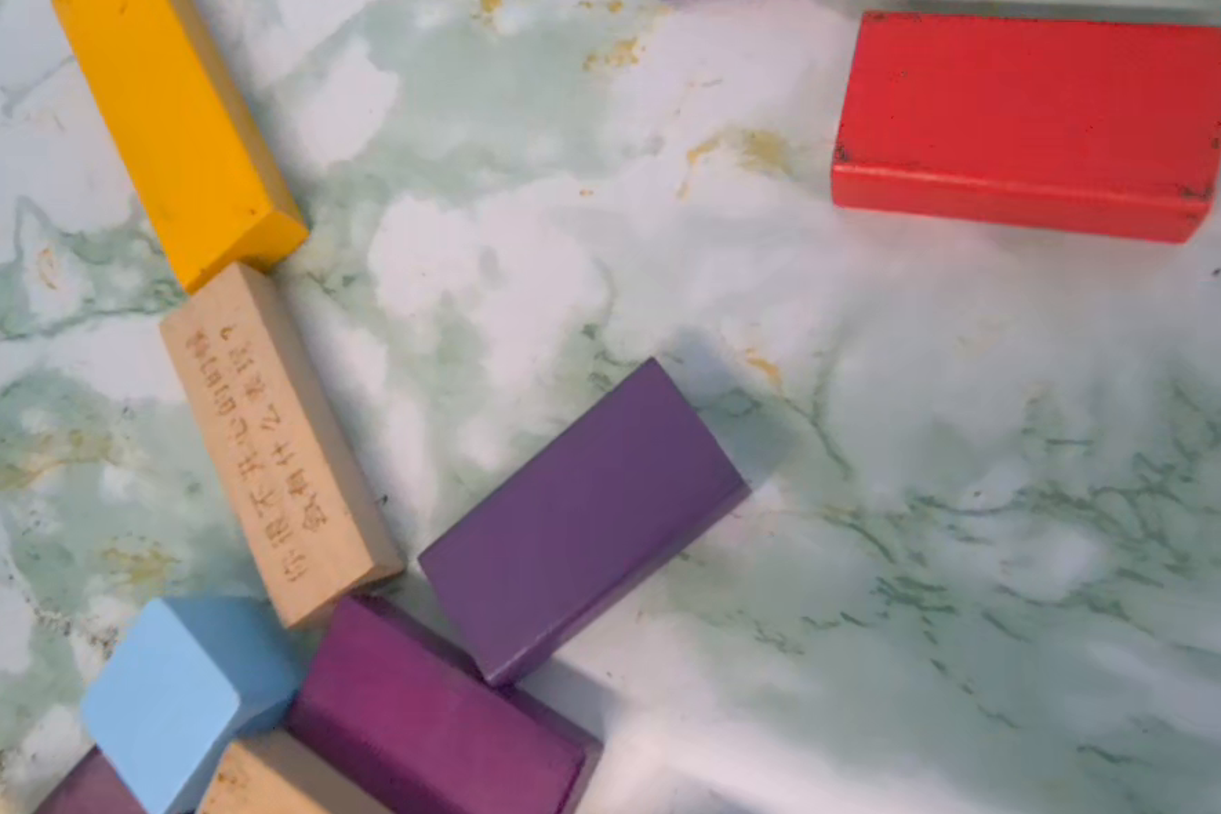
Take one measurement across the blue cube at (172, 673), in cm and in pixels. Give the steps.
Physical size ≈ 3.1 cm
Edge pixels: (129, 632), (238, 738)
Size in pixels = √((238 − 129)² + (738 − 632)²) = 152 px
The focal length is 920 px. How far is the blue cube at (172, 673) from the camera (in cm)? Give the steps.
Depth = focal length × physical size ÷ size in pixels = 920 × 3.1 ÷ 152 = 18.8 cm
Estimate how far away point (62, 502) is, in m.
0.230
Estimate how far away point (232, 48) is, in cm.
23.1
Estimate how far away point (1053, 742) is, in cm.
15.8
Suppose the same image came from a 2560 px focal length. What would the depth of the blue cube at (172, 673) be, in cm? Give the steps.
Depth = focal length × physical size ÷ size in pixels = 2560 × 3.1 ÷ 152 = 52.2 cm
